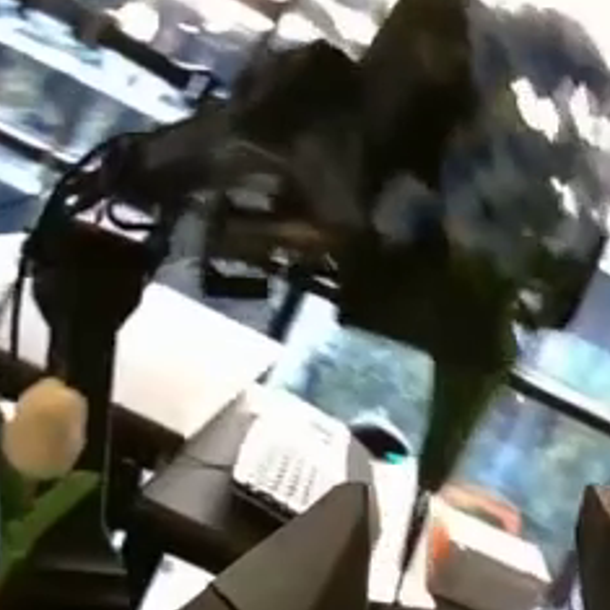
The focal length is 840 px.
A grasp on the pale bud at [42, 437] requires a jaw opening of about 1.3 in.
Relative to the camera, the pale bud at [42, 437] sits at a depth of 14.4 in.
